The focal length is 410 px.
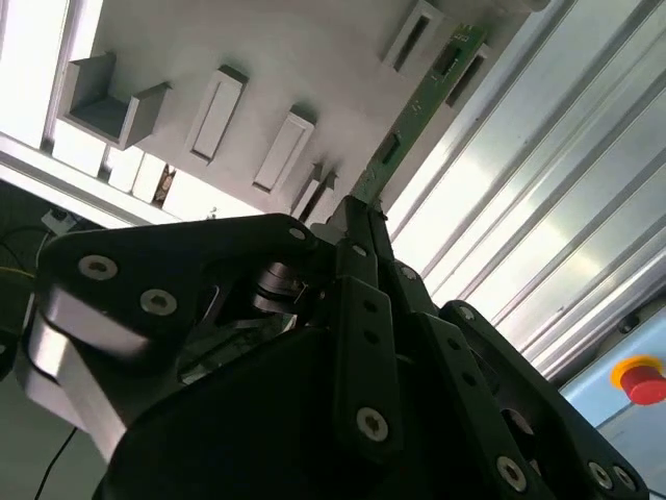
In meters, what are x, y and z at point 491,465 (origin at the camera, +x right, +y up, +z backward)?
(0.026, -0.035, -0.065)

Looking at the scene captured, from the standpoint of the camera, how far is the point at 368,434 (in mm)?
63

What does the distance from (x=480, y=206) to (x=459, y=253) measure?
0.04 meters

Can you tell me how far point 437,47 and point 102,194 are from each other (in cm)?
24.6

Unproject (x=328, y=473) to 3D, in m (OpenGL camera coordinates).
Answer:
(0.000, -0.034, -0.062)

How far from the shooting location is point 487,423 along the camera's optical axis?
0.246 feet

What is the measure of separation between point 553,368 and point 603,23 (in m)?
0.28

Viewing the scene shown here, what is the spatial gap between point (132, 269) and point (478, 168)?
0.808 feet

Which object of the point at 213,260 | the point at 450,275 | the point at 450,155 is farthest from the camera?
the point at 450,275

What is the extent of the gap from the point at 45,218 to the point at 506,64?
136.4 cm

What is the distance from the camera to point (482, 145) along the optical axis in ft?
0.88

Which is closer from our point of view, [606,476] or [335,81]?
[606,476]

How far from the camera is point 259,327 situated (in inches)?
4.33

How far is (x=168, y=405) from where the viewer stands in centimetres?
6.1

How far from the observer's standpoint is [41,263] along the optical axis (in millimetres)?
71

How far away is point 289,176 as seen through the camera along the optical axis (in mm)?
273

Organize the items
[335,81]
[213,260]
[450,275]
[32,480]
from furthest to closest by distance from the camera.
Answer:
[32,480]
[450,275]
[335,81]
[213,260]

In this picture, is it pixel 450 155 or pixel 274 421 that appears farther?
pixel 450 155

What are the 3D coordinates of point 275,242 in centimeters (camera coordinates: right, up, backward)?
(-1.5, 0.1, -10.8)

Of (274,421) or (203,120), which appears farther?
(203,120)

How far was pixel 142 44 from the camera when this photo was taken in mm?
237

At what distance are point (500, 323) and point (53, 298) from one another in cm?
33.5

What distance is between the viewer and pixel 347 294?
3.73 inches
